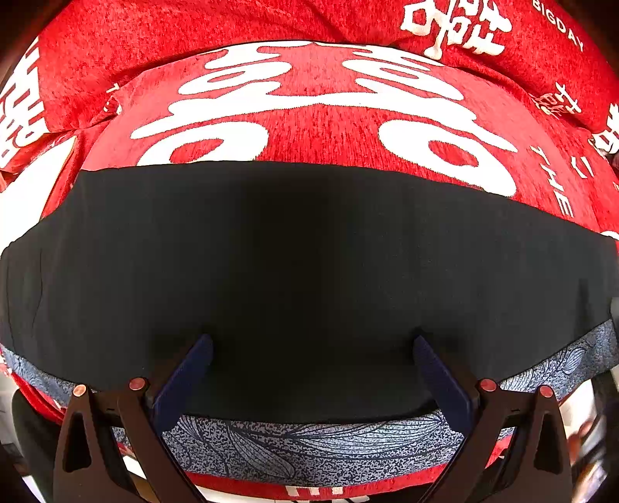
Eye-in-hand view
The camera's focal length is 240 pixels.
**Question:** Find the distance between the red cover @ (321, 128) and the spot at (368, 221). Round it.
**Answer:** 0.08 m

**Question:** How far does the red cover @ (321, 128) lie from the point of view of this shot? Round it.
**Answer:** 0.15 m

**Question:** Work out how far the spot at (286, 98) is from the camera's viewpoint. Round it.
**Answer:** 0.17 m

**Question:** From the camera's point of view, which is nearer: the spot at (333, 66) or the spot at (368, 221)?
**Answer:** The spot at (368, 221)

